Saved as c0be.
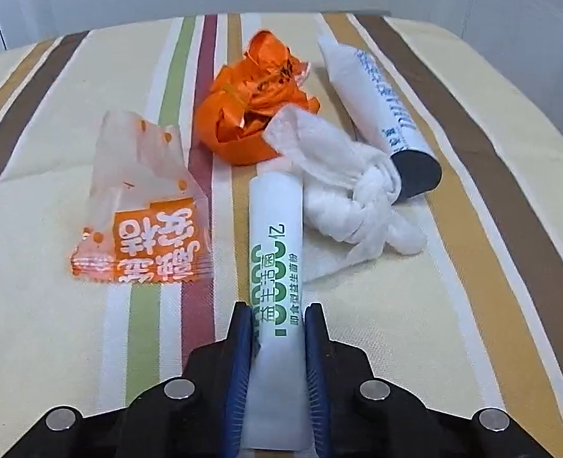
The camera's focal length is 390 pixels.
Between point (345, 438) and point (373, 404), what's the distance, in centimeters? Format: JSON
{"answer_cm": 1.0}

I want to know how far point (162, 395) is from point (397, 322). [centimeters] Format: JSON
{"answer_cm": 8.9}

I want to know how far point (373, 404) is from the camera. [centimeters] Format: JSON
{"answer_cm": 7.1}

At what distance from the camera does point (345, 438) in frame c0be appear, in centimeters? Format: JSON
{"answer_cm": 6.5}

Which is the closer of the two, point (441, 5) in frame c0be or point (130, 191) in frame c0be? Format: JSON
{"answer": "point (130, 191) in frame c0be"}

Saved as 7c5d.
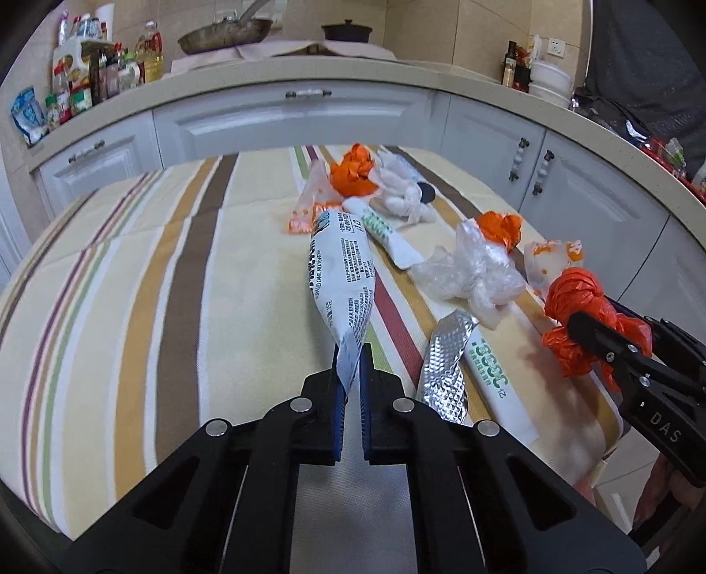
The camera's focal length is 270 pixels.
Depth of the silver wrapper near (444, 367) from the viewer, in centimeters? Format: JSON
{"answer_cm": 12.8}

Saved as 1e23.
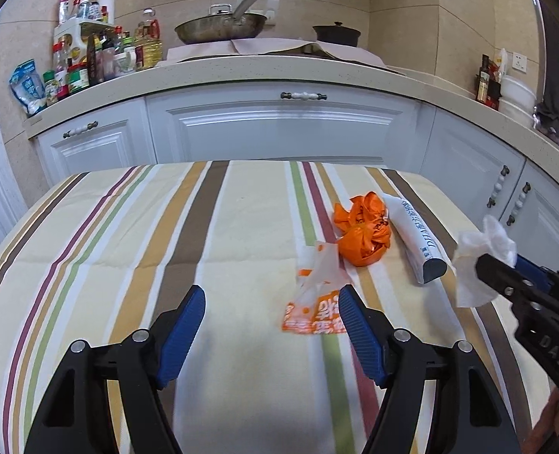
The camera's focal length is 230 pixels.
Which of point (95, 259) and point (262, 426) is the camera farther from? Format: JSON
{"answer": "point (95, 259)"}

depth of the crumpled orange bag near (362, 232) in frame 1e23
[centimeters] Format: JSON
{"answer_cm": 18.4}

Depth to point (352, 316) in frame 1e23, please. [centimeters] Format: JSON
{"answer_cm": 9.7}

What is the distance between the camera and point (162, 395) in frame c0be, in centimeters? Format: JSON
{"answer_cm": 7.3}

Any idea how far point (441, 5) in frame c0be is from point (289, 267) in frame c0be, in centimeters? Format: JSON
{"answer_cm": 73.5}

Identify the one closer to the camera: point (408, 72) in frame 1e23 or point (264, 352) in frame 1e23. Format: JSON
{"answer": "point (264, 352) in frame 1e23"}

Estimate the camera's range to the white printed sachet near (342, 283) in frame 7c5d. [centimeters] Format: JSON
{"answer_cm": 11.8}

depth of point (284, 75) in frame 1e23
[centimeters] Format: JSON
{"answer_cm": 46.6}

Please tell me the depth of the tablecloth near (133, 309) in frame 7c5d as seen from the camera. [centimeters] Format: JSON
{"answer_cm": 15.3}

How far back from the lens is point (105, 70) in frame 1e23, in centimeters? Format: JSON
{"answer_cm": 40.0}

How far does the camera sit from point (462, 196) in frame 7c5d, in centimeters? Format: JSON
{"answer_cm": 31.2}

